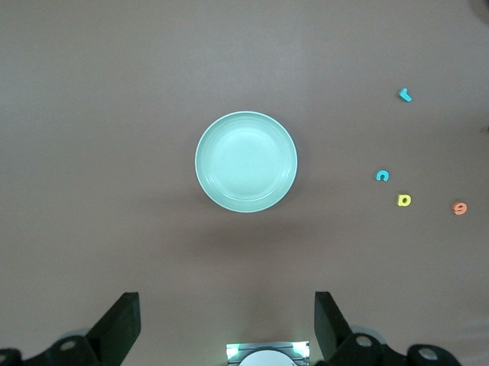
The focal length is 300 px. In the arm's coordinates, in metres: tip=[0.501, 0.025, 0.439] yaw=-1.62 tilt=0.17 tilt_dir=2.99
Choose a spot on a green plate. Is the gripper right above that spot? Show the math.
Green plate: at (247, 154)
Spot straight below the gripper: (245, 162)
Gap right in the picture ≈ 0.004 m
Gap up in the picture ≈ 0.016 m
Picture right, in the arm's axes = (cos(yaw), sin(yaw)) = (cos(-1.62), sin(-1.62)) = (-0.049, -0.999)
Picture up, in the arm's axes = (-sin(yaw), cos(yaw)) = (0.999, -0.049)
Move = gap right * picture right + gap up * picture up = 0.004 * (-0.049, -0.999) + 0.016 * (0.999, -0.049) = (0.016, -0.005) m
New position = tip + move = (0.501, 0.025) + (0.016, -0.005) = (0.517, 0.020) m
Distance to move = sqrt(0.016^2 + (-0.005)^2) = 0.017 m
Lined up (within 0.02 m)? 0.017 < 0.02, so yes
